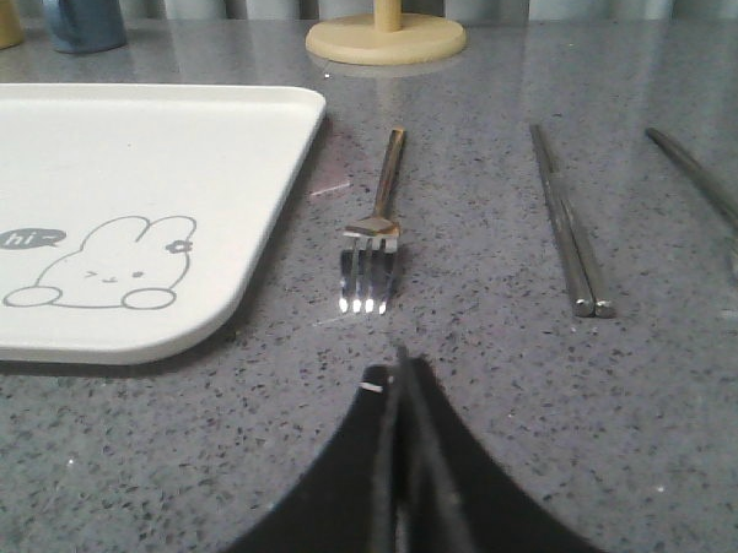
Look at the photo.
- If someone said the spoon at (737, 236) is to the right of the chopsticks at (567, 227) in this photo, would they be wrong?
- No
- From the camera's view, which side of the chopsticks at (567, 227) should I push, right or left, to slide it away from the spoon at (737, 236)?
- Right
